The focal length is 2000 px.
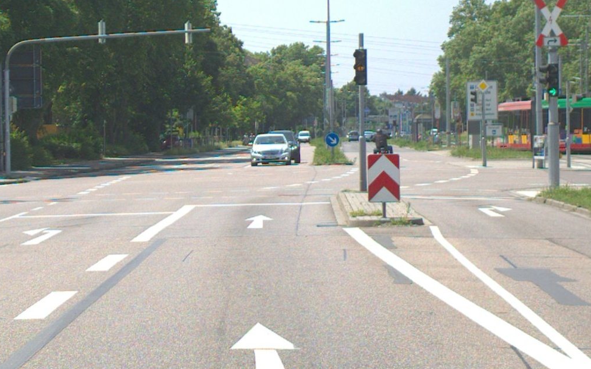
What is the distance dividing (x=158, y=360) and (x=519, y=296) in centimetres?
636

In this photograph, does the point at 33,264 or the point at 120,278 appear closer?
the point at 120,278

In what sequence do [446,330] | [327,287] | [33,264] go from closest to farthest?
[446,330], [327,287], [33,264]

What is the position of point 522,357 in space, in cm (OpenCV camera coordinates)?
(158, 120, 1403)

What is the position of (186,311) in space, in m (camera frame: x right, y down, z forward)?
(-0.94, 1.09, 17.28)

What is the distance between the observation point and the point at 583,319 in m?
17.1

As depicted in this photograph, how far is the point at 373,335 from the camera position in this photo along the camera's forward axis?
1534 centimetres

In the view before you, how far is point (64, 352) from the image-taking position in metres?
14.2

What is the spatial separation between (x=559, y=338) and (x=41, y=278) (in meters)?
7.87

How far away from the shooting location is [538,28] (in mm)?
48886

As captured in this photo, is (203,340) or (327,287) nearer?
(203,340)

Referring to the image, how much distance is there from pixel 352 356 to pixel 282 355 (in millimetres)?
476

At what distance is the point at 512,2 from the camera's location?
48.7m

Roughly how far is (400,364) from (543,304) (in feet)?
16.8

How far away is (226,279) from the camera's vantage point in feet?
69.2

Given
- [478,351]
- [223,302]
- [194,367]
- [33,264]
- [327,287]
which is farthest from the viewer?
[33,264]

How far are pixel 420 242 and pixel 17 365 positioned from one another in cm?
1476

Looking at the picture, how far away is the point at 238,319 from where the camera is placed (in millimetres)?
16594

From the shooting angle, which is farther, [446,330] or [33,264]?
[33,264]

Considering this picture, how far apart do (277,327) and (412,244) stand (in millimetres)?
11622

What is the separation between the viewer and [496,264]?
2388 cm

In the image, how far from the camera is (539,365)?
13562 mm

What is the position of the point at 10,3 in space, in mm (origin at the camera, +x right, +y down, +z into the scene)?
(-11262, -7128, 78924)
